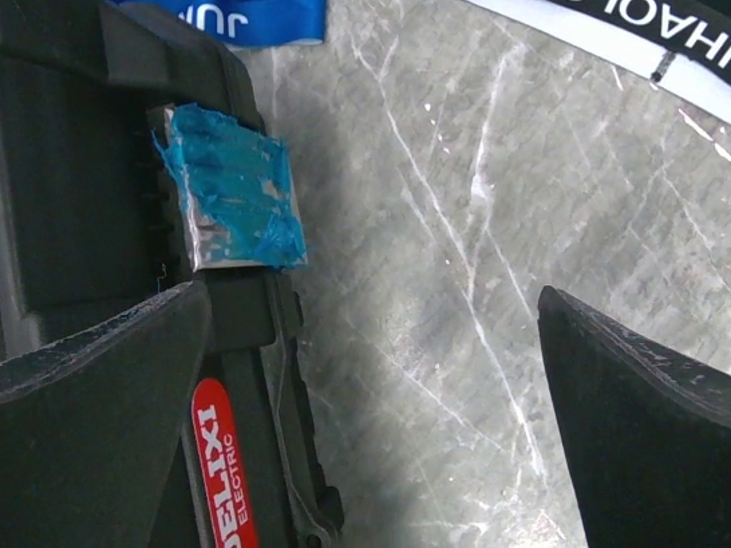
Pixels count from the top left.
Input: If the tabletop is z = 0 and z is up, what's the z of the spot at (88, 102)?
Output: 0.174 meters
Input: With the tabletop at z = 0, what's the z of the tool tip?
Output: 0.199 meters
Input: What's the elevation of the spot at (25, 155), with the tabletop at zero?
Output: 0.198 meters
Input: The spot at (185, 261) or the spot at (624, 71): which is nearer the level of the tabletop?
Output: The spot at (624, 71)
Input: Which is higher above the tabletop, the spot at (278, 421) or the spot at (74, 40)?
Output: The spot at (74, 40)
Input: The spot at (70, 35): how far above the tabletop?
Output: 0.182 meters
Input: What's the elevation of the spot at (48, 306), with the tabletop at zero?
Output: 0.198 meters
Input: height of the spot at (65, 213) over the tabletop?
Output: 0.187 meters
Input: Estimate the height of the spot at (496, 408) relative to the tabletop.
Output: 0.000 meters
